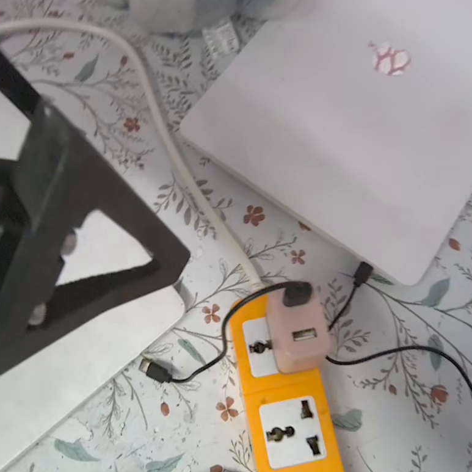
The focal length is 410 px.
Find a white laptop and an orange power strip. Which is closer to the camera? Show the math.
White laptop: at (361, 110), depth ≈ 32.8 cm
Orange power strip: at (292, 430), depth ≈ 24.1 cm
Compare the depths: 24.1 < 32.8
Closer to the camera: orange power strip
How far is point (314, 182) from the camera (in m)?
0.31
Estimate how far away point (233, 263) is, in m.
0.31
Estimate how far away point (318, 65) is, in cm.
34.1
